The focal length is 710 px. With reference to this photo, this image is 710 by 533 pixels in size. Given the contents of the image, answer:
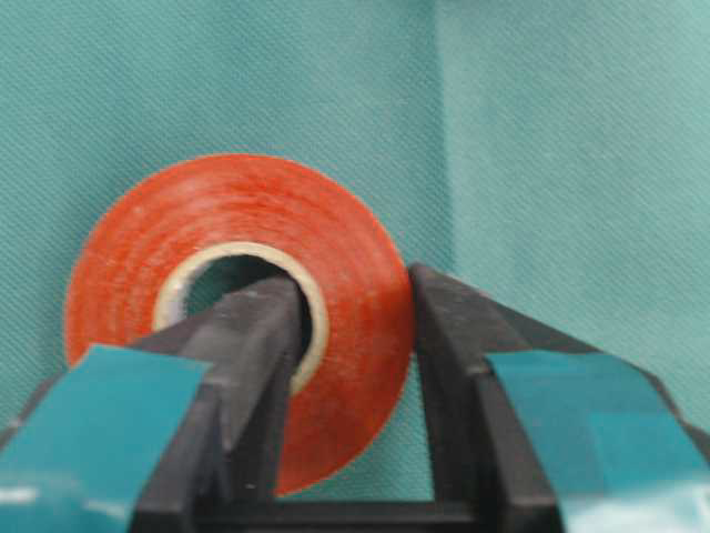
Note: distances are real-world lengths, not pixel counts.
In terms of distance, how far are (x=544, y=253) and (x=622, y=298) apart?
0.022 m

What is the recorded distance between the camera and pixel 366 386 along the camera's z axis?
14.4 cm

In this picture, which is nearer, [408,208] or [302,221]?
[302,221]

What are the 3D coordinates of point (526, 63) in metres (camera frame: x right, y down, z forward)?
(0.041, -0.045, 0.162)

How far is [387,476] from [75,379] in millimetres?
96

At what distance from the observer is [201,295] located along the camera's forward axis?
155 mm

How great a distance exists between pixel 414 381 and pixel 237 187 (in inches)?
2.44

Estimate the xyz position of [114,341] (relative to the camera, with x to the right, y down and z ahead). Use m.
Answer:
(-0.037, 0.013, 0.114)

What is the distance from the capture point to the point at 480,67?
16.2 centimetres

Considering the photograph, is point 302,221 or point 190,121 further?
point 190,121

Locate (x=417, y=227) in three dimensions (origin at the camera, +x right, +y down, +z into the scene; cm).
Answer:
(1.7, -0.8, 16.4)

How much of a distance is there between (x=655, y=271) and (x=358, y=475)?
0.279ft

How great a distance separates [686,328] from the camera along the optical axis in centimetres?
16.6

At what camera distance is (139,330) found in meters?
0.120

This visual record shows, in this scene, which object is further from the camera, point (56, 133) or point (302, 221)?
point (56, 133)

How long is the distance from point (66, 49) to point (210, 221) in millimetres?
58

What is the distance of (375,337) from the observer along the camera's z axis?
144 mm

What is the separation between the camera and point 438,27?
0.528 feet

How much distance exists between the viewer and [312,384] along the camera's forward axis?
5.64 inches

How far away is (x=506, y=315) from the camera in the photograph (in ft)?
0.375

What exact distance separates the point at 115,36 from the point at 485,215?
94 mm
